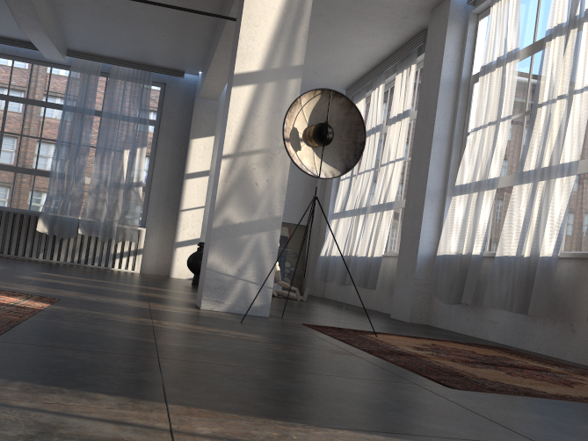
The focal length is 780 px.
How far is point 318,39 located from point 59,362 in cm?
983

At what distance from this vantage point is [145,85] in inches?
594

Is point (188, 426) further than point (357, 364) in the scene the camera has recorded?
No

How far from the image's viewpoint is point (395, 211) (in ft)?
38.6

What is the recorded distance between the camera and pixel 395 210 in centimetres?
1171

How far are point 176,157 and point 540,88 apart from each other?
9.48 metres

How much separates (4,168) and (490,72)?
9874 mm

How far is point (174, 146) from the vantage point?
608 inches

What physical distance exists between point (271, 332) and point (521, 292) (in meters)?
2.52

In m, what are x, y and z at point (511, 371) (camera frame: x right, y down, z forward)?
(1.27, 0.88, 4.47)

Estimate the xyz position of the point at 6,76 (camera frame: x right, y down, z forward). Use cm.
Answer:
(-536, -268, 1487)

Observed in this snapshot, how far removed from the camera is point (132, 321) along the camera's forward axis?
4.56 metres

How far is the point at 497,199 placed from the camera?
8058 mm

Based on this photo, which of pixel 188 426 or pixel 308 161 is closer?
pixel 188 426

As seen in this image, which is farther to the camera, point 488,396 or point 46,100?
point 46,100

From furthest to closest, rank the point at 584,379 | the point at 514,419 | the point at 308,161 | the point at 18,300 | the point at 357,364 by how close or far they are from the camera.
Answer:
the point at 308,161 > the point at 18,300 > the point at 584,379 > the point at 357,364 > the point at 514,419

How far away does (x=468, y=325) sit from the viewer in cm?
801

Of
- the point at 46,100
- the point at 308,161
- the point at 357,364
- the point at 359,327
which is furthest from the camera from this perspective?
the point at 46,100

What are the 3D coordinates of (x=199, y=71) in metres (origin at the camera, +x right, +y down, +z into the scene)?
(-1.81, -2.84, 15.06)

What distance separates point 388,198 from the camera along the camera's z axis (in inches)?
437

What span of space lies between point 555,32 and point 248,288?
11.9 ft

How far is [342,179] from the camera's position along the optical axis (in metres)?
14.3

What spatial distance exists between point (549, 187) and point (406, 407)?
14.4ft
